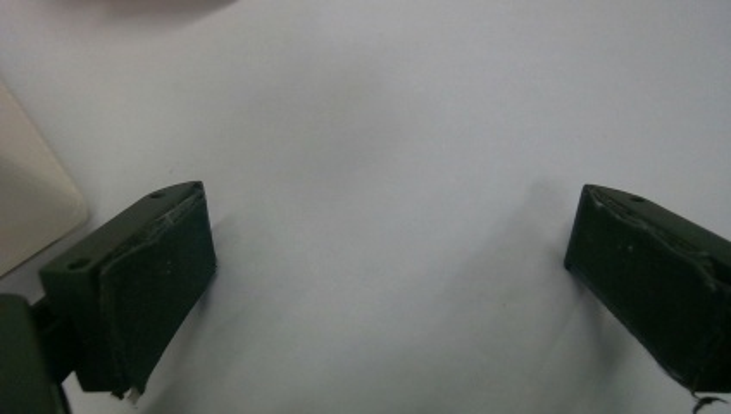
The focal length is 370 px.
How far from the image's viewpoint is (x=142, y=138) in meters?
0.110

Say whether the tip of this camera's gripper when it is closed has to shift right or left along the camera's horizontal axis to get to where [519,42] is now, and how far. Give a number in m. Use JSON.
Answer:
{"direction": "right", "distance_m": 0.044}

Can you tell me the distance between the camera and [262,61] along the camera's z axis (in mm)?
122

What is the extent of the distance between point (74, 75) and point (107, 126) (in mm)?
24

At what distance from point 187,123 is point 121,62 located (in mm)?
34

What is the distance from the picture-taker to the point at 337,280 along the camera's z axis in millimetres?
97

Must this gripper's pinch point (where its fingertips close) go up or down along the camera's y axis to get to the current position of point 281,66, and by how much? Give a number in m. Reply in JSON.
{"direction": "up", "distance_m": 0.052}

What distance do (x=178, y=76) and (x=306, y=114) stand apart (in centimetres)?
4.4

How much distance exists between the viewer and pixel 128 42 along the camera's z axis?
0.123 metres

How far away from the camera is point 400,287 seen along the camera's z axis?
9.7cm

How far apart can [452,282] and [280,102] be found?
0.244 feet

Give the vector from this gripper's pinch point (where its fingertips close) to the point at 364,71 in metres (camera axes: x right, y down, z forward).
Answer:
(-0.010, -0.051, 0.010)

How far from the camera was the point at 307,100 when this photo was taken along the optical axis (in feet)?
0.385

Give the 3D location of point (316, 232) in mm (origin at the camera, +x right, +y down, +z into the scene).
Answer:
(-13, 7, 102)

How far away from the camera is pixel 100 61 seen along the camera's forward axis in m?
0.120

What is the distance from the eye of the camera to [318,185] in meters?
0.107

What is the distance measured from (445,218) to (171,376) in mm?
80

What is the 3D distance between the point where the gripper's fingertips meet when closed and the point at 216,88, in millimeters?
72

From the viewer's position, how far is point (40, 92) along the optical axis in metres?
0.115

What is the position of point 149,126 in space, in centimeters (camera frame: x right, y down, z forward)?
(-6.5, -2.4, 11.2)

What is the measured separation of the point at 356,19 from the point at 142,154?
8.1 cm

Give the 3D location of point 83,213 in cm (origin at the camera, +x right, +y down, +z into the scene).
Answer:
(-7.3, 0.2, 9.7)
